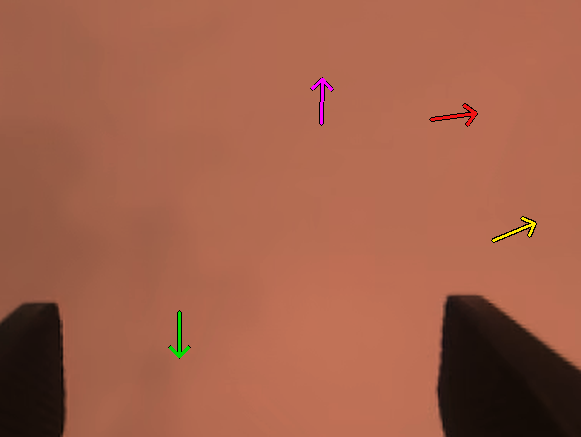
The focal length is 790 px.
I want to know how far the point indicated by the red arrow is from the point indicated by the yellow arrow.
3.0 in

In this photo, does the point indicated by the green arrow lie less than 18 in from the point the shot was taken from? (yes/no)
Yes

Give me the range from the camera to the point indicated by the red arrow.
17.4 in

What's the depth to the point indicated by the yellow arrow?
15.7 in

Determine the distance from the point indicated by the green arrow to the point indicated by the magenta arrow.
7.4 in

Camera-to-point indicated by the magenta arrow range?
18.0 in

